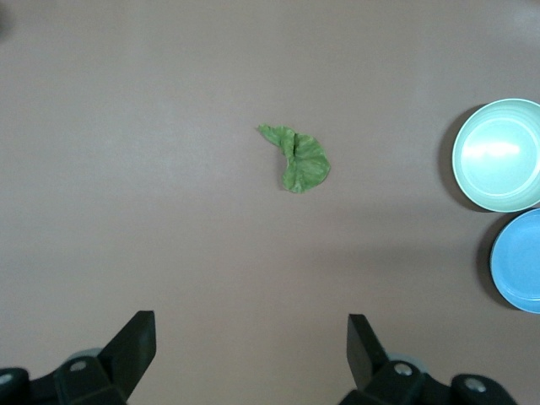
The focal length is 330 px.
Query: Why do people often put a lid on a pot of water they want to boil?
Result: A lid traps heat and steam, so the water boils sooner.
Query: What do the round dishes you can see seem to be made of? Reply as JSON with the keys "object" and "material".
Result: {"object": "round dishes", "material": "probably plastic"}
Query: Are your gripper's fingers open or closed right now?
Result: My gripper is open, with a wide gap between its two black fingers.
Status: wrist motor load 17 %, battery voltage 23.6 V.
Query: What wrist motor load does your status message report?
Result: My status message reports a wrist motor load of 17 %.
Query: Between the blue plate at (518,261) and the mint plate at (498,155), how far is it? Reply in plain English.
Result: roughly 20.0 centimeters
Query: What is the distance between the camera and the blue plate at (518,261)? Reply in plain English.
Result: The camera is 59.7 centimeters from the blue plate at (518,261).
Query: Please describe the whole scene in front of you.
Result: I'm looking down at a plain greyish-beige surface with a piece of green leaf lying near the middle. Two round dishes, one mint green and one blue, sit at the right edge and are partly cut off. My two black gripper fingers show at the bottom.
